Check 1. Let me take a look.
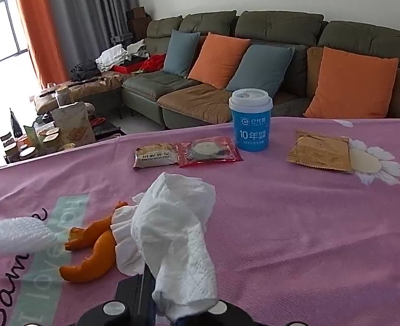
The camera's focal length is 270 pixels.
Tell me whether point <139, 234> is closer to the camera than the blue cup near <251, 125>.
yes

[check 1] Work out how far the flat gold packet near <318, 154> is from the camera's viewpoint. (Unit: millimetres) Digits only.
330

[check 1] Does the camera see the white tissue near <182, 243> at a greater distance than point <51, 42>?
no

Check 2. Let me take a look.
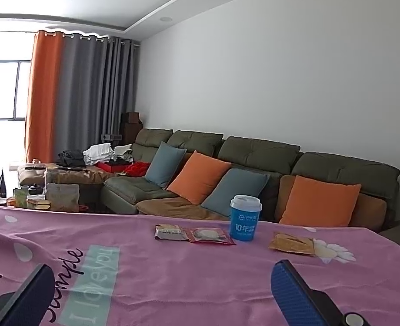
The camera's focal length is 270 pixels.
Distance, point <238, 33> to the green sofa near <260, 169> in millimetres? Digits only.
1435

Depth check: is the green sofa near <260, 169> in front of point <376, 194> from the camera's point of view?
no

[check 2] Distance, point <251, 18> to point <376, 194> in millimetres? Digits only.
1906

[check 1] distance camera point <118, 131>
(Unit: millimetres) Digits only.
1250

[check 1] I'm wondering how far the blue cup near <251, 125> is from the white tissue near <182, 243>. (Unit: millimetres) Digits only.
286

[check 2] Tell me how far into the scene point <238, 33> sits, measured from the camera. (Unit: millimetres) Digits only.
2424

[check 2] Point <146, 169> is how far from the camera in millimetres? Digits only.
2701

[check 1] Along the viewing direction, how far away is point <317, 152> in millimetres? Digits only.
334

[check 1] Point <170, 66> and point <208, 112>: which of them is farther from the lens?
point <170, 66>

